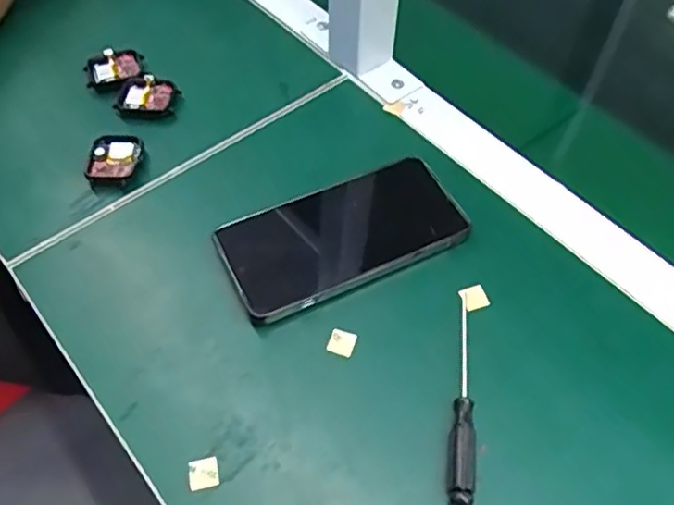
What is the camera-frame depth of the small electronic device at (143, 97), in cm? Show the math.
Edges: (121, 90), (180, 95)
Real size across the view ≈ 4.7 cm
Size in the image = √((180 - 121)² + (95 - 90)²) = 59 px
Focal length ≈ 620 px
Depth = focal length · real size / size in the image = 620 · 4.7 / 59 = 49.4 cm
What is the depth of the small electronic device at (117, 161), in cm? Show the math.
Edges: (87, 161), (142, 160)
Real size across the view ≈ 4.0 cm
Size in the image = √((142 - 87)² + (161 - 160)²) = 55 px
Depth = focal length · real size / size in the image = 620 · 4.0 / 55 = 45.1 cm
